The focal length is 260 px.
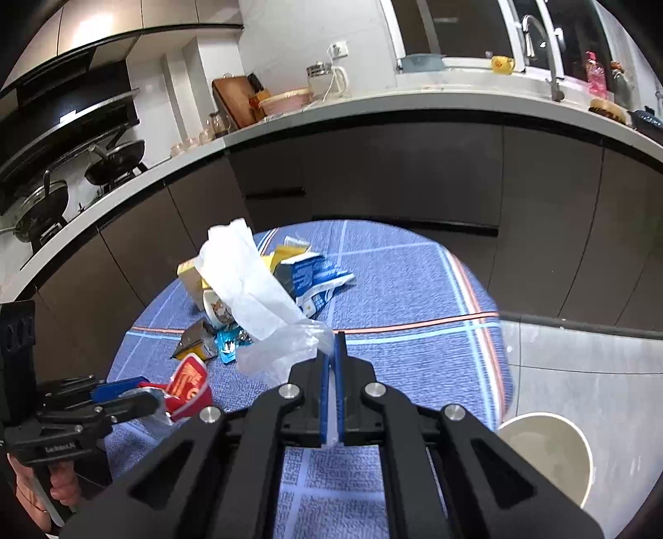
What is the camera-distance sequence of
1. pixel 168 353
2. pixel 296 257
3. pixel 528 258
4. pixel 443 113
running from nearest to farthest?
pixel 296 257, pixel 168 353, pixel 443 113, pixel 528 258

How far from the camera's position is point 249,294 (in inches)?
9.41

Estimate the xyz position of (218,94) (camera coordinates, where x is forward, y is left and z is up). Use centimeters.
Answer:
(104.7, 62.9, 101.0)

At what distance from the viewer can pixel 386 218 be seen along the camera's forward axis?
2.692 feet

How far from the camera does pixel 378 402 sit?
2.90 inches

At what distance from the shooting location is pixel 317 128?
719 mm

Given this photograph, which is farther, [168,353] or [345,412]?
[168,353]

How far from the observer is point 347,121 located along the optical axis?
0.663m

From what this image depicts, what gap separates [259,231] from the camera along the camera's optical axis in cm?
116.9

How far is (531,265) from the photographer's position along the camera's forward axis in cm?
64.4

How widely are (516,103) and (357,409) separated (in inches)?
28.51

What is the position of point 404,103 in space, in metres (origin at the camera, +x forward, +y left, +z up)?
(0.548, -0.192, 0.462)

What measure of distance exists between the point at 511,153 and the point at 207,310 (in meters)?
0.750

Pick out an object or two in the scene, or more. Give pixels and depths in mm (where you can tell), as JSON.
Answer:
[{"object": "blue-white carton", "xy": [307, 274], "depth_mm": 271}, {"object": "pouch", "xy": [189, 384], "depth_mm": 180}, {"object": "beige bin", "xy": [547, 456]}, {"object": "clear plastic bag", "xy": [282, 353]}]

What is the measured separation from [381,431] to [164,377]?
30.8cm

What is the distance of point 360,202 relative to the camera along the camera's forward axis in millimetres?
829

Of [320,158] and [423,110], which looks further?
[320,158]

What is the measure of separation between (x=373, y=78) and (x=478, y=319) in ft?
4.137
